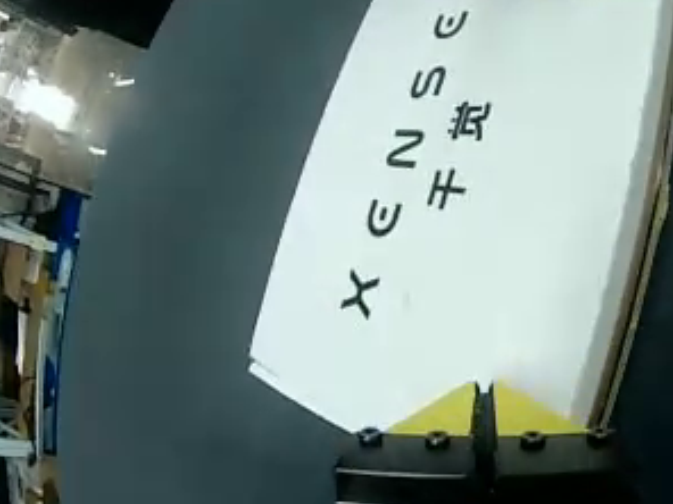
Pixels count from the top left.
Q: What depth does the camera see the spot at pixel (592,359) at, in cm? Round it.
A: 11 centimetres
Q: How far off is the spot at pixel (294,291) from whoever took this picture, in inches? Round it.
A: 7 inches
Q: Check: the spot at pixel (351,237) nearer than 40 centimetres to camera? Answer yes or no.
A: yes
